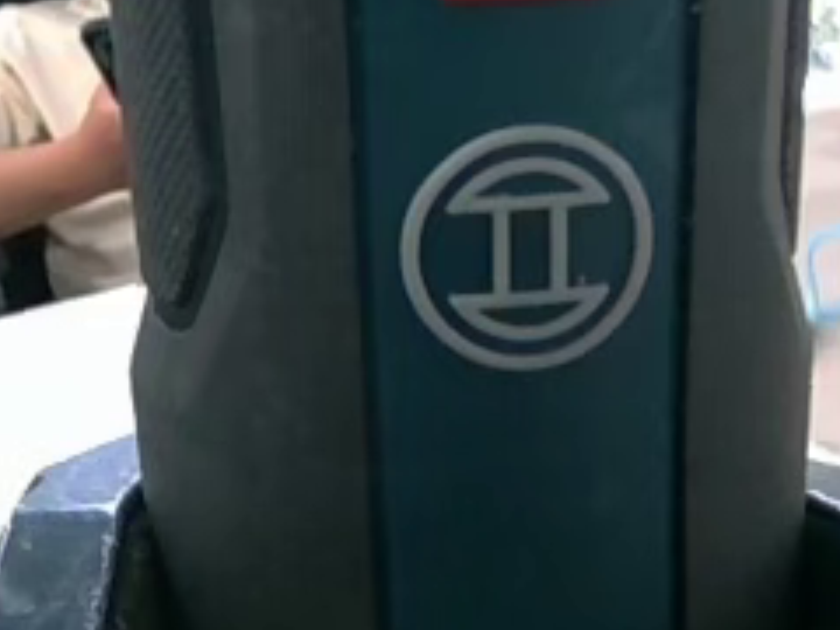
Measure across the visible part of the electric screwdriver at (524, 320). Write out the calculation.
Real size ≈ 3.3 cm
Edge pixels: (148, 320), (803, 320)
Size in pixels = 803 − 148 = 655 px
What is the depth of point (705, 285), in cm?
6.4
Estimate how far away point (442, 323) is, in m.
0.06
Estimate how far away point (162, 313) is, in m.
0.07
